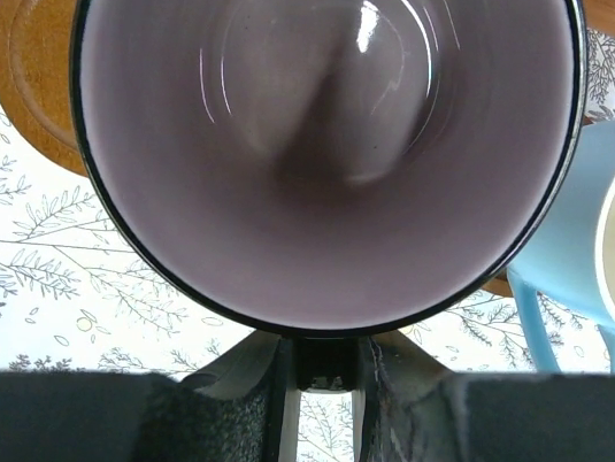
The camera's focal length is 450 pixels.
Tell me if the greyish purple cup at column 325, row 132 is farther away than pixel column 415, row 179. Answer yes or no.
=> yes
Depth comparison between pixel column 289, row 255 and pixel column 154, row 338: which is farther?
=> pixel column 154, row 338
From where the camera sits, does pixel column 592, row 359 lie nearer than pixel column 562, row 226? Answer yes or no.
=> no
Find the distance between pixel column 421, row 431 and the camera. Answer in centimetres.
=> 4.7
i need the depth for pixel column 151, row 291
Answer in centimetres.
=> 23.4
how far pixel column 415, row 179 from the greyish purple cup at column 325, row 132
Answer in centimetres.
=> 3.6
how far pixel column 154, row 338 from pixel column 421, row 431
Answer in centimetres.
=> 21.4
how far apart pixel column 592, row 359 and pixel column 562, row 226
Answer in centimetres.
=> 16.4
